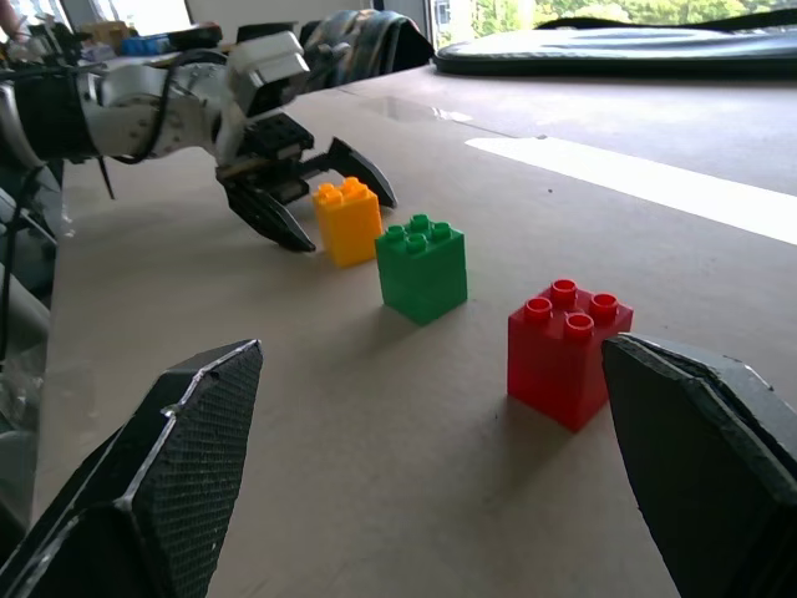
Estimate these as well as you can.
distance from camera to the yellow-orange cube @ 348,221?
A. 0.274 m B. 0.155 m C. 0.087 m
A
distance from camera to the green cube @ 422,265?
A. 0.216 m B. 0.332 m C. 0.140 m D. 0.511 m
A
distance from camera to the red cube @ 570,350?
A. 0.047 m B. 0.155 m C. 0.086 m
B
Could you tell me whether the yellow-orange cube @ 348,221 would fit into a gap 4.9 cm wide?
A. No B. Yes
B
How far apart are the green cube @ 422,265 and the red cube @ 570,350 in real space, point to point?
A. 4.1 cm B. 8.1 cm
B
